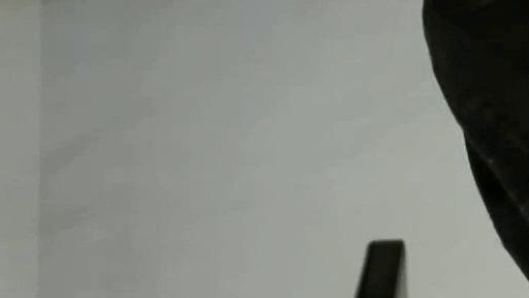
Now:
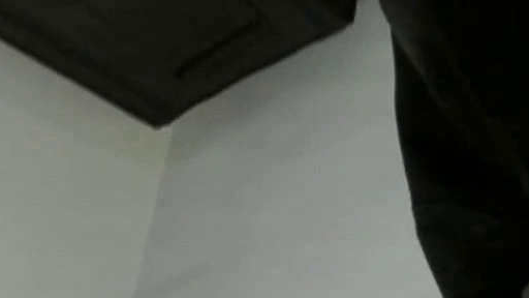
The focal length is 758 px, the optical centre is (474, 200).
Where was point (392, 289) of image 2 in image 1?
[335, 125]
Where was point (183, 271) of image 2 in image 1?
[90, 130]
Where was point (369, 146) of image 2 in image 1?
out of view
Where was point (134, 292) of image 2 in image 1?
[39, 158]
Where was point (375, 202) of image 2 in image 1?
[300, 27]
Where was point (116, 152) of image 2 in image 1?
out of view
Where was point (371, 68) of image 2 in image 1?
out of view
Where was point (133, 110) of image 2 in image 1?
out of view
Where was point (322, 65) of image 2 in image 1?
out of view
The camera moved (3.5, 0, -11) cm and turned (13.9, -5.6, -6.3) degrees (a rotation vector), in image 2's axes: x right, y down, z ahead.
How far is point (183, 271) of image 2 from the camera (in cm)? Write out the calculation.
Same point in image 1: (90, 130)
Lens distortion: small
Without the rotation = (90, 130) rotated by (-13.9, 5.6, 6.3) degrees = (178, 277)
Disparity in y = 277 - 271 = 6 px, too small to triangulate
Estimated depth ≈ 141.0 cm
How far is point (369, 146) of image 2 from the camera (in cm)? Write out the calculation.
Same point in image 1: out of view, so can't triangulate
Estimated depth ≈ 122.6 cm
